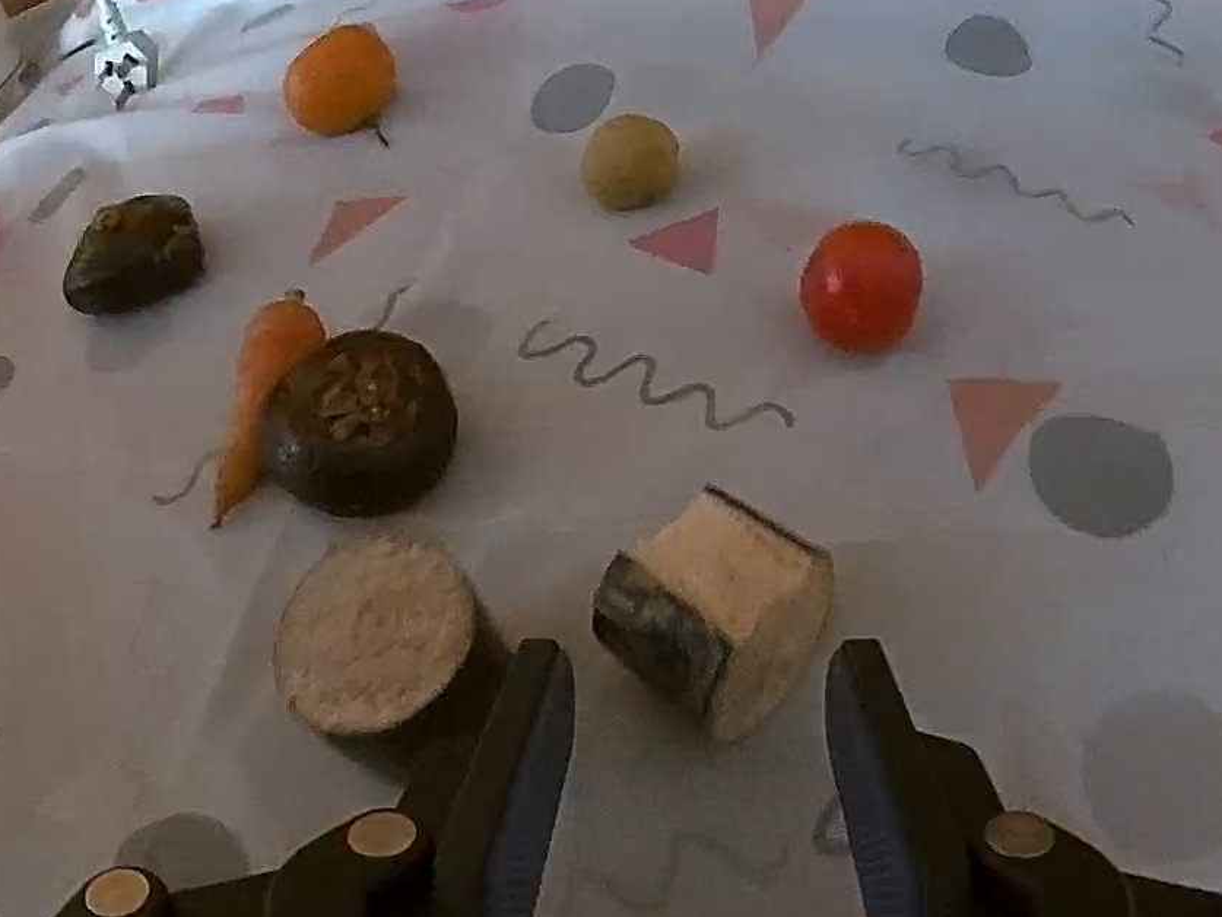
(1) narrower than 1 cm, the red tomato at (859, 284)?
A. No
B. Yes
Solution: A
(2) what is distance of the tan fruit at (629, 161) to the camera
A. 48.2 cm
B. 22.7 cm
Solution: B
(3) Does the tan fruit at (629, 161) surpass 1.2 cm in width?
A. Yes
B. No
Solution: A
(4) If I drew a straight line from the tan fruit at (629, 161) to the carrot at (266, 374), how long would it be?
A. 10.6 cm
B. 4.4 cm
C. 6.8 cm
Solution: A
